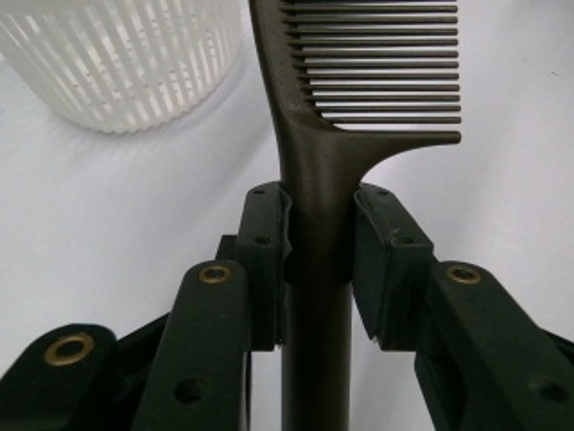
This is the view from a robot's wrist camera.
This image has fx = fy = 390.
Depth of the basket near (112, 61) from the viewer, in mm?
168 mm
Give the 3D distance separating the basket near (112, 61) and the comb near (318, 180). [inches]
4.9 in
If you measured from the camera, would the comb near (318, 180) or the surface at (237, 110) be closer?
the comb near (318, 180)
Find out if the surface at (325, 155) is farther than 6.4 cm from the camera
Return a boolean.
true
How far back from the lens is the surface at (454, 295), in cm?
6.7 cm
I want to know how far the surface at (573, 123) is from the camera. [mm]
222 mm
